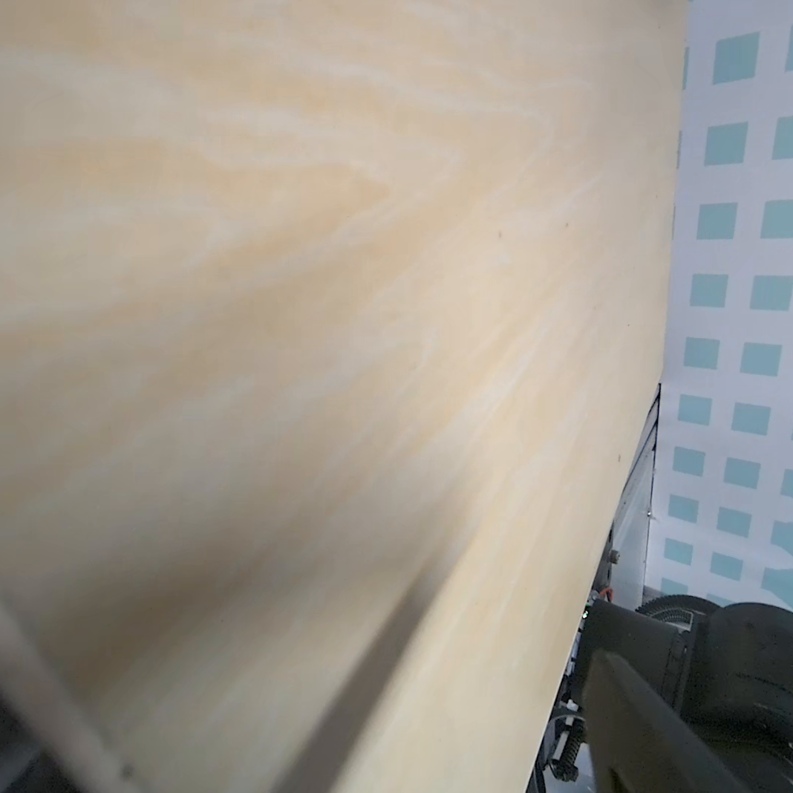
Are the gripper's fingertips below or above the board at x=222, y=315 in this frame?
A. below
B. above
A
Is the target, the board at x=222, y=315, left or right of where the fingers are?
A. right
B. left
B
